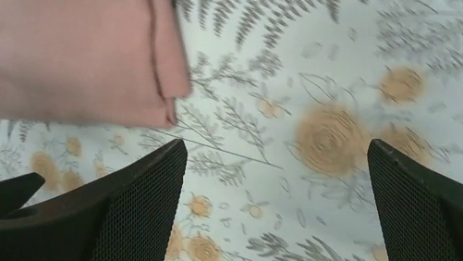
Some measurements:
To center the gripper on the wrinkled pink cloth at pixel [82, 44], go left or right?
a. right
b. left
b
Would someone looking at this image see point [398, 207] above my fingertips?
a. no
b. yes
a
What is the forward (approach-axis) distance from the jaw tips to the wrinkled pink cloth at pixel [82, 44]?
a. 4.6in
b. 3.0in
a
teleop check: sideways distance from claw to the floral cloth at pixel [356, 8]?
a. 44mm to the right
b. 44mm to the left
a
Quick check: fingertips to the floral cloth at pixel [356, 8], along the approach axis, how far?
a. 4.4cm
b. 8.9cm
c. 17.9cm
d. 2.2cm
b
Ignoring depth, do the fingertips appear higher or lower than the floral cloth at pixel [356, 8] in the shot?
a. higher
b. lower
b
